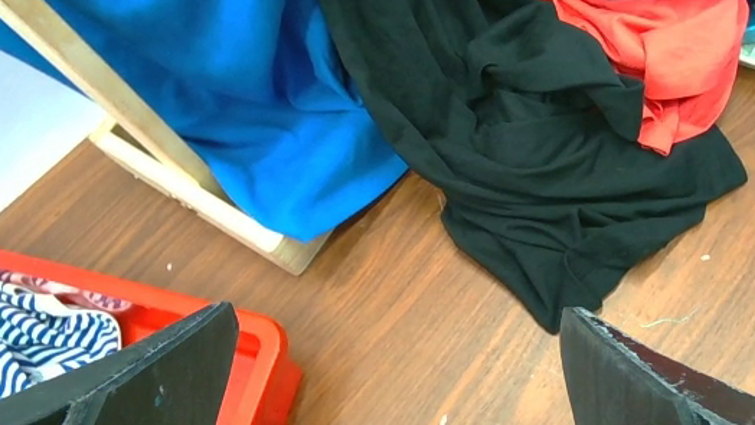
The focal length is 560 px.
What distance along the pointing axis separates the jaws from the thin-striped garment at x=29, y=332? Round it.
15 centimeters
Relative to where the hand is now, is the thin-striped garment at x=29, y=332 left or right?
Left
